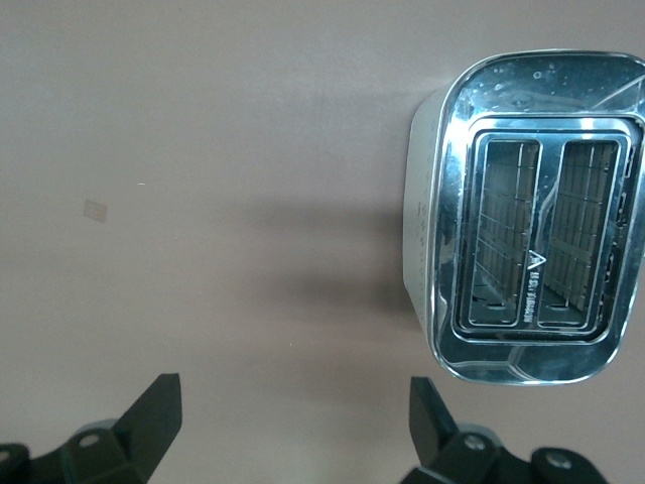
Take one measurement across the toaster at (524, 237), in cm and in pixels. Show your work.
True size ≈ 24.7 cm
Opposite edges: (524, 51), (524, 384)
Apparent size = 384 − 51 = 333 px
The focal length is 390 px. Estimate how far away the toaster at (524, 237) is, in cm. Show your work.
Depth = focal length × true size / apparent size = 390 × 24.7 / 333 = 28.9 cm
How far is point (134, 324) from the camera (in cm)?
52.5
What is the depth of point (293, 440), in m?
0.551
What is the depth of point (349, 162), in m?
0.457
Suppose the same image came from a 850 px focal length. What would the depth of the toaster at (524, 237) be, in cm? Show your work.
Depth = focal length × true size / apparent size = 850 × 24.7 / 333 = 63.0 cm
